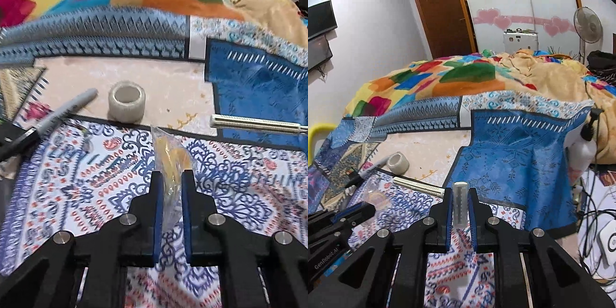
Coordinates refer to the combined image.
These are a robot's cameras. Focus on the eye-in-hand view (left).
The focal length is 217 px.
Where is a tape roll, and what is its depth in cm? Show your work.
Location: (126, 101)
Opposite edges: (125, 123), (128, 80)
Size in pixels = √((128 − 125)² + (123 − 80)²) = 43 px
Actual size ≈ 4.2 cm
Distance from the camera = focal length × actual size / size in pixels = 217 × 4.2 / 43 = 21.2 cm
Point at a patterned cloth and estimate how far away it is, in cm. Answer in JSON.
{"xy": [102, 178], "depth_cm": 17.2}
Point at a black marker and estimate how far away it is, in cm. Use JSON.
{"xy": [46, 125], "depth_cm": 17.7}
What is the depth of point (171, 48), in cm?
32.2
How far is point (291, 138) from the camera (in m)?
0.246
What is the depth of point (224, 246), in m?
0.064
